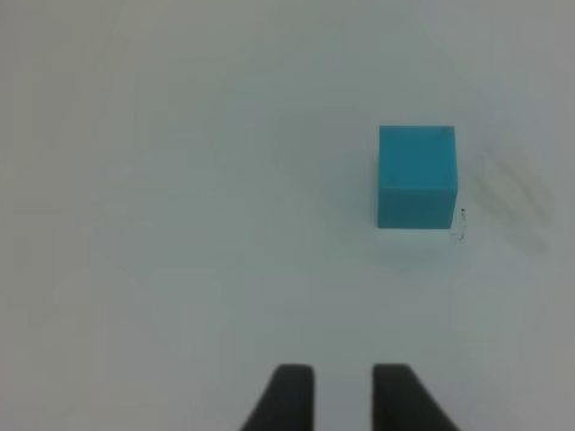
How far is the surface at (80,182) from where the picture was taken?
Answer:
439 mm.
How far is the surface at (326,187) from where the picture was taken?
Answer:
418 mm.
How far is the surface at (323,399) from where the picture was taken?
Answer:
355 mm.
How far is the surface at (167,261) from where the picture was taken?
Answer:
405 mm.
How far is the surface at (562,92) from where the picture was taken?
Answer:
432 mm.
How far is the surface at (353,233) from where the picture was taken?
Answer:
400 mm.
